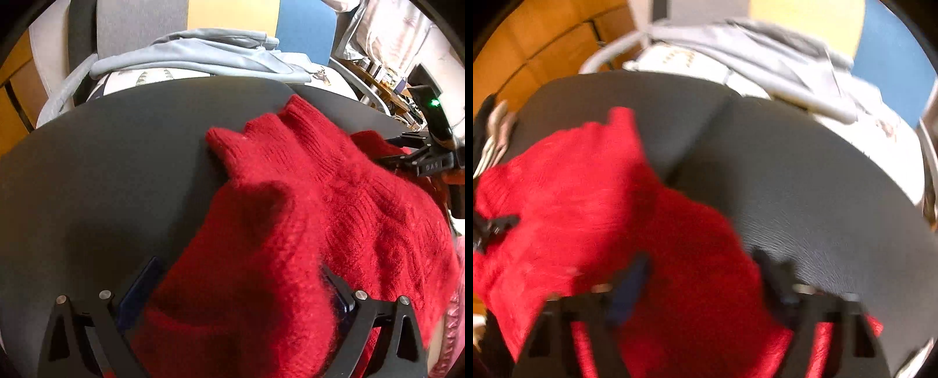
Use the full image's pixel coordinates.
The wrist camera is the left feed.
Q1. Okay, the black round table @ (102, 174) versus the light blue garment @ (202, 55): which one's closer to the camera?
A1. Pretty sure it's the black round table.

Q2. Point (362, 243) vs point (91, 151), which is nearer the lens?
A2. Point (362, 243).

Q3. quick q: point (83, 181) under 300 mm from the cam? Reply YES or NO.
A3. YES

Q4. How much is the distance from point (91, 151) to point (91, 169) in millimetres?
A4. It's about 29 mm.

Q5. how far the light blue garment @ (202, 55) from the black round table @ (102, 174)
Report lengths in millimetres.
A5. ~496 mm

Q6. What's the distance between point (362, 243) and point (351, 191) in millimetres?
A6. Somewhere around 55 mm.

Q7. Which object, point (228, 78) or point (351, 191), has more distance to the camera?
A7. Point (228, 78) is further.

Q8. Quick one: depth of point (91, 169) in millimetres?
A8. Approximately 140 mm.

